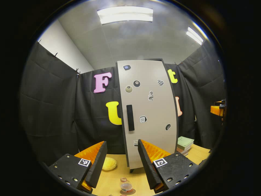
- Which is closer to where the photo was taken from, pixel (131,45) or pixel (177,67)?
- pixel (177,67)
- Estimate how far from the lens pixel (97,142) is. Answer in cm.
- about 92.6 centimeters
- Depth comparison between pixel (189,77) and pixel (155,141): which is farther?
- pixel (189,77)
- Tell me if pixel (181,52) is beyond 100 centimeters from the camera. Write 1 for yes and 0 for no.
- 1
